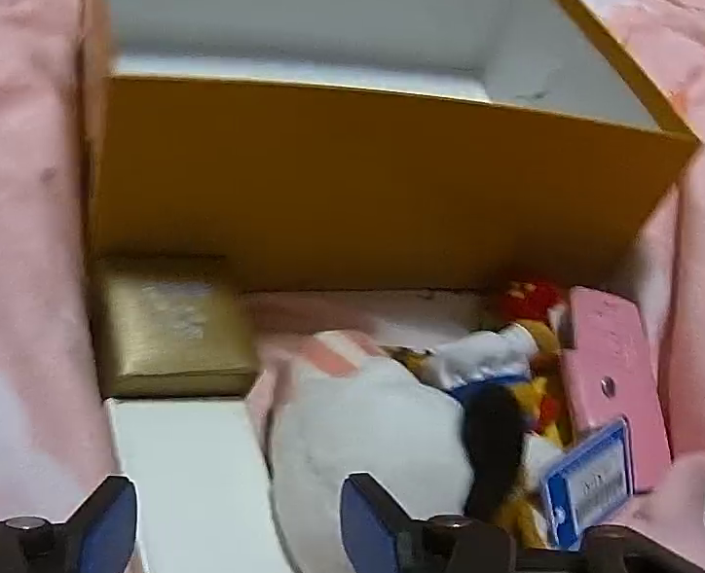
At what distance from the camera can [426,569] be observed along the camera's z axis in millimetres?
99

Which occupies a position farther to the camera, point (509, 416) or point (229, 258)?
point (229, 258)

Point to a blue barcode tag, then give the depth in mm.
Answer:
[586,486], 286 mm

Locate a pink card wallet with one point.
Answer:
(615,379)

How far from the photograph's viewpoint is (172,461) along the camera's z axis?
272 mm

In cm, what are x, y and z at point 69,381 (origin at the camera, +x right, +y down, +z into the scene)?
(-10.2, 3.5, 25.0)

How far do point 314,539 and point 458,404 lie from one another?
2.84 inches

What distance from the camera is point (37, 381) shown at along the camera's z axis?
0.24m

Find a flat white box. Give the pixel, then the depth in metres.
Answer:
(211, 524), 0.260 metres

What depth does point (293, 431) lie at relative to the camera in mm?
269

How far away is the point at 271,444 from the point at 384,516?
0.544 feet

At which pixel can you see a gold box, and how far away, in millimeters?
(174, 335), 291 millimeters

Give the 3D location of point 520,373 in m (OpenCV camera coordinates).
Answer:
(0.077, 0.038, 0.324)

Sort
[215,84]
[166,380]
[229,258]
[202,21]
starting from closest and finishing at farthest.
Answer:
1. [215,84]
2. [166,380]
3. [229,258]
4. [202,21]

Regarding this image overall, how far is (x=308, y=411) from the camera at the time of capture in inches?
10.67

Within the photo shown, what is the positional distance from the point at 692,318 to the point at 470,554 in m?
0.32

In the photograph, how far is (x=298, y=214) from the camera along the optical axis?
31.3 centimetres

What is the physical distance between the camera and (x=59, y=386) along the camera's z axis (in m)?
0.24

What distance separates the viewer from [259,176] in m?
0.29

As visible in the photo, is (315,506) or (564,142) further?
(564,142)

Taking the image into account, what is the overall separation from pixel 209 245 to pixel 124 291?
0.04m
